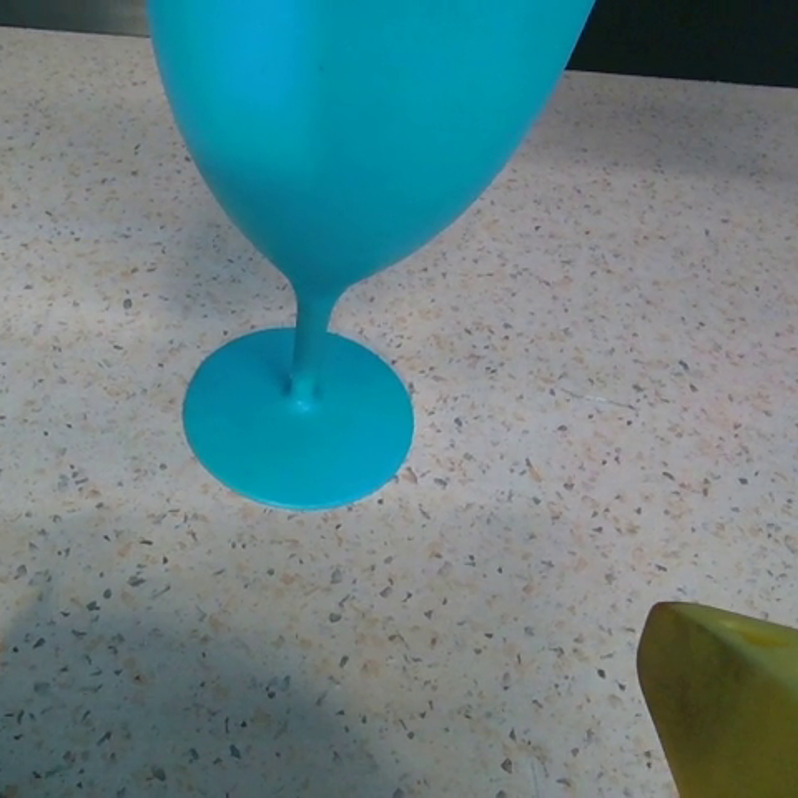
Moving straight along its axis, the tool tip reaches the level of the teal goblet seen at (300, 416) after 11.5cm.
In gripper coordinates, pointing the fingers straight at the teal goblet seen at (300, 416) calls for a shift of 0.5cm left and 2.7cm down.
